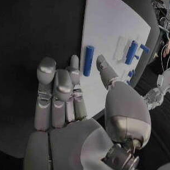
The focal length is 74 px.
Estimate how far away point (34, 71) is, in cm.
10.3
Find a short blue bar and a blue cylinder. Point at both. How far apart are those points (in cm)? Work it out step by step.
Short blue bar: pixel (88, 60), depth ≈ 13.2 cm
Blue cylinder: pixel (132, 51), depth ≈ 18.8 cm
Offset in the image plane ≈ 13.6 cm
Depth offset = 18.8 - 13.2 = 5.6 cm
Straight-line distance = sqrt(offset in the image plane^2 + depth offset^2) = sqrt(13.6^2 + 5.6^2) = 14.7 cm
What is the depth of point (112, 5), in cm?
11.3
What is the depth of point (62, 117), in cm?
8.5
